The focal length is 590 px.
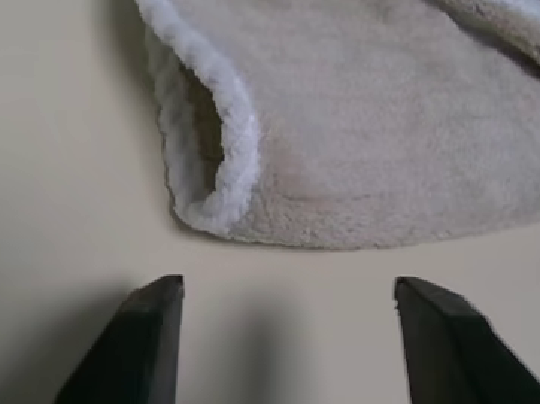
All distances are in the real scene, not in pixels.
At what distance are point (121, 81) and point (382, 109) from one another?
0.312ft

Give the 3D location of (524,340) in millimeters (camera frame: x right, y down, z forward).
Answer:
(90, 49, 211)

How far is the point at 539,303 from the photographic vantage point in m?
0.23

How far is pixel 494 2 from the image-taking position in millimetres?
246

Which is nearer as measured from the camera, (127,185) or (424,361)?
(424,361)

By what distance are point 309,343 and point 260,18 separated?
0.345 ft

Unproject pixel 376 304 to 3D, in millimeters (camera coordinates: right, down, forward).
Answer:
(32, 32, 181)

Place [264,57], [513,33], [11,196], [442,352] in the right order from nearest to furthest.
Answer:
1. [442,352]
2. [11,196]
3. [264,57]
4. [513,33]

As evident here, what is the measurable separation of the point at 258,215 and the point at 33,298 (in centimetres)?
6.0

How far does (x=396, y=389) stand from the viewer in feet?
0.56

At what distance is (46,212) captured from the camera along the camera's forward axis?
5.39 inches

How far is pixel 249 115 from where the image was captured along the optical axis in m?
0.14

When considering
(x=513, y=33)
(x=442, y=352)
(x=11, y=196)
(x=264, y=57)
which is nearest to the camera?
(x=442, y=352)

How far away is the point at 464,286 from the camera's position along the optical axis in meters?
0.21

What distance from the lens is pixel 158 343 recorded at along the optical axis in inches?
3.46

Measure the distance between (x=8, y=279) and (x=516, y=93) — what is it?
226 mm

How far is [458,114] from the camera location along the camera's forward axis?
235 millimetres

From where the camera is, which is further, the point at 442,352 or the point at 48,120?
the point at 48,120

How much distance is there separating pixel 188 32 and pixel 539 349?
16.3 centimetres

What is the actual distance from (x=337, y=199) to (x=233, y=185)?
1.81 inches

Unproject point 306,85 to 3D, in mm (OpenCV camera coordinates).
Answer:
(11, -37, 195)

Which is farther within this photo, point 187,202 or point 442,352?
point 187,202

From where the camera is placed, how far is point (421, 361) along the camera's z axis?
0.335 ft
